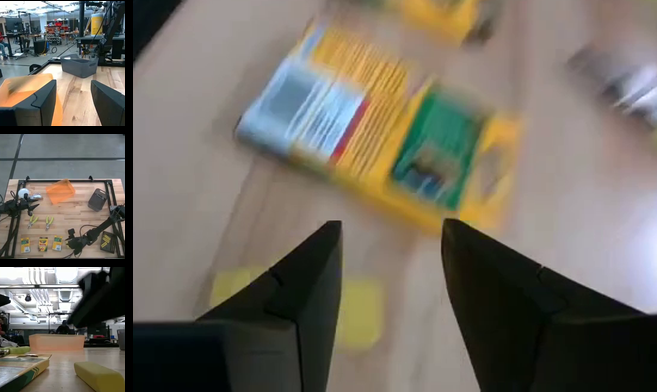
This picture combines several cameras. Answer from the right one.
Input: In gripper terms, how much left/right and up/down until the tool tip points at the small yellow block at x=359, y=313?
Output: In its own frame, the gripper should go toward the small yellow block at x=359, y=313 by 1.2 centimeters to the left and 3.8 centimeters down.
